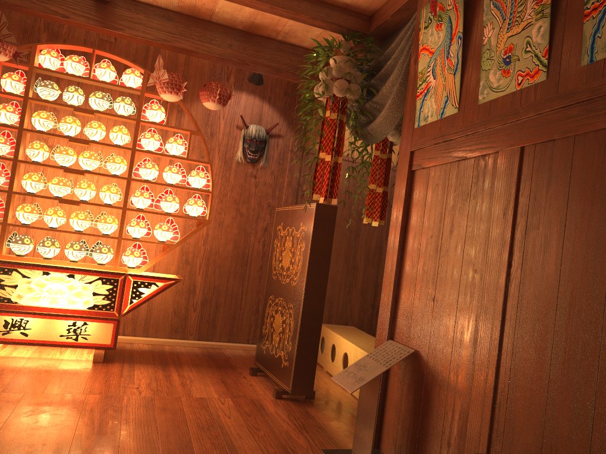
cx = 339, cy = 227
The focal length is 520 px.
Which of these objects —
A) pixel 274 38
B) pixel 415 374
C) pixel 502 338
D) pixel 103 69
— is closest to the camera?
pixel 502 338

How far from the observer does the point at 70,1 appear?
139 inches

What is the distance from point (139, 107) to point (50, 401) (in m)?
2.13

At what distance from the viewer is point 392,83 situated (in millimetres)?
3107

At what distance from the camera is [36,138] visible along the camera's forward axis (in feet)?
13.7

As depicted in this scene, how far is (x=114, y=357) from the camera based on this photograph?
12.4ft

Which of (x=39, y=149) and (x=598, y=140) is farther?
(x=39, y=149)

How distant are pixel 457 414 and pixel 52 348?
312cm

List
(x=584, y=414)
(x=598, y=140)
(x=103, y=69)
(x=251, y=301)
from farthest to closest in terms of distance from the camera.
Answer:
(x=251, y=301) > (x=103, y=69) > (x=598, y=140) > (x=584, y=414)

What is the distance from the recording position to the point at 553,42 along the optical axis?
1.78 meters

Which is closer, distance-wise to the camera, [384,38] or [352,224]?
[384,38]

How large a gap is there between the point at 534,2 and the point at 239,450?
7.25 feet

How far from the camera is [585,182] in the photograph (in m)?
1.59

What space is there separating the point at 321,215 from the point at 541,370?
188 cm

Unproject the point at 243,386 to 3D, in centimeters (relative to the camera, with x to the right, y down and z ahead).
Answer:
(-63, 106, 345)

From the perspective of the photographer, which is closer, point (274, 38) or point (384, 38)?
point (384, 38)

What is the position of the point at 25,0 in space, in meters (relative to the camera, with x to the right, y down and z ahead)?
(-2.07, -1.49, 3.44)

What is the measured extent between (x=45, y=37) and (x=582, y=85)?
13.7 ft

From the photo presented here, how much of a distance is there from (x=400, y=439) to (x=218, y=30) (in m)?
3.09

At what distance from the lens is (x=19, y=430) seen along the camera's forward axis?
2.28 metres

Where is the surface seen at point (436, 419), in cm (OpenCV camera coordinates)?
(40, 79, 214)

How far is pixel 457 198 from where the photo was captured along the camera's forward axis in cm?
223

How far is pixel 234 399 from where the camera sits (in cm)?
314
